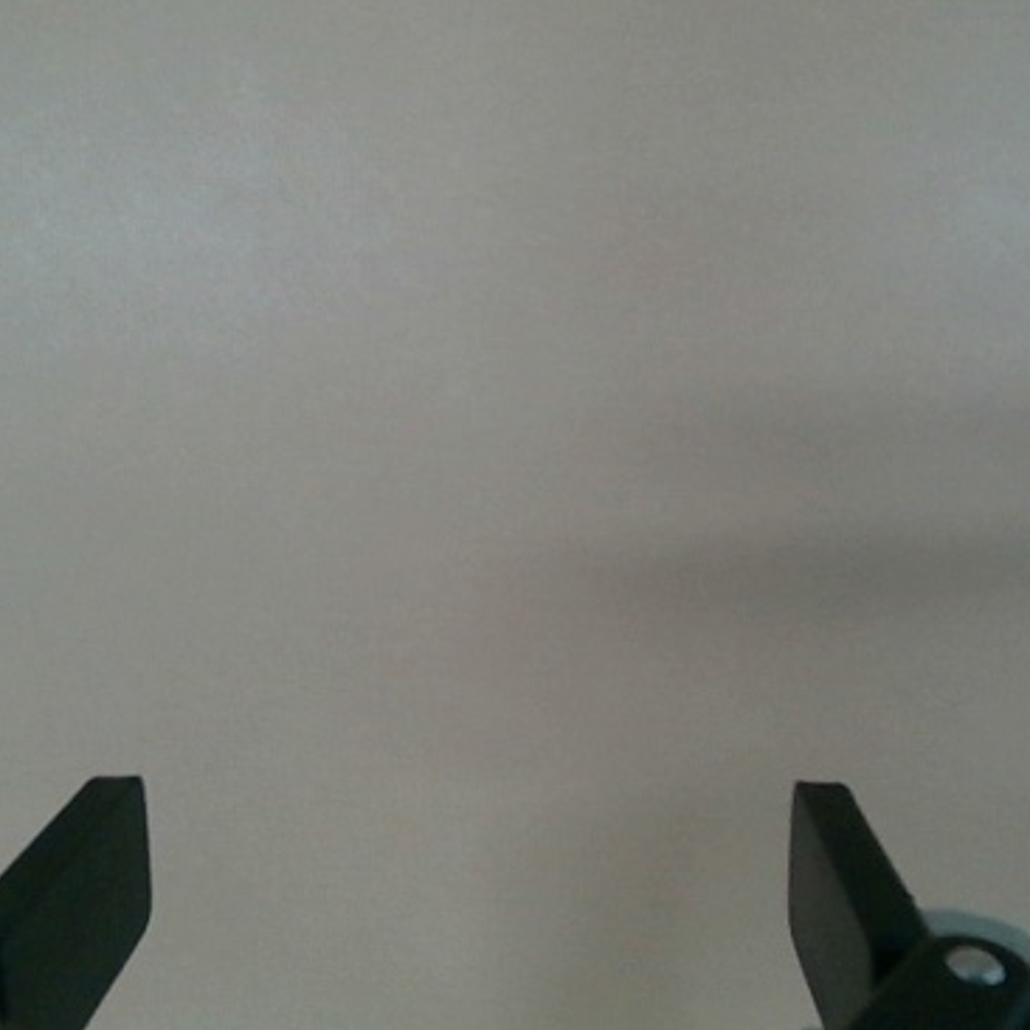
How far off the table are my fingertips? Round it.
0.48 metres
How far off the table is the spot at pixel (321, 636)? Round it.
0.00 metres
